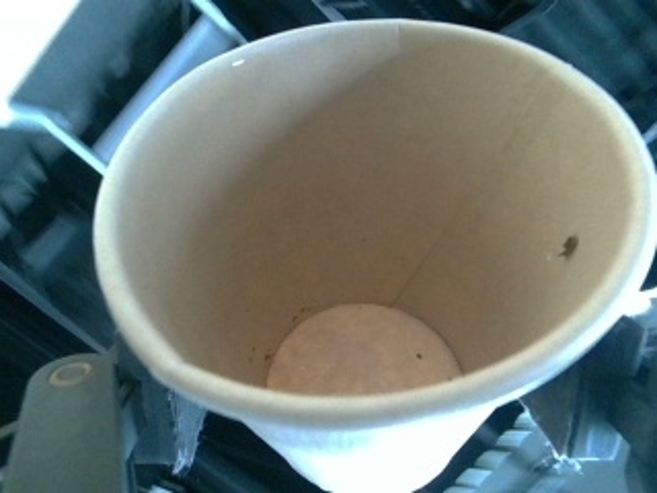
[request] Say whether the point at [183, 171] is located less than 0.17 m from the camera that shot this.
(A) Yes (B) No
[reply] (A)
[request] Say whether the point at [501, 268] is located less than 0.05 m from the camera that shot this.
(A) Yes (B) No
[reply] (B)
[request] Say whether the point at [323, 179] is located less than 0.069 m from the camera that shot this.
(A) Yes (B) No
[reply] (B)
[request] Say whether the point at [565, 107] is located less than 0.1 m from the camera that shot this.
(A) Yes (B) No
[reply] (A)
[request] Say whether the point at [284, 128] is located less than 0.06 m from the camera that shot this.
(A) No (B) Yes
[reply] (A)
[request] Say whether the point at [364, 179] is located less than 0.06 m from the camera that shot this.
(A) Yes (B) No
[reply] (B)
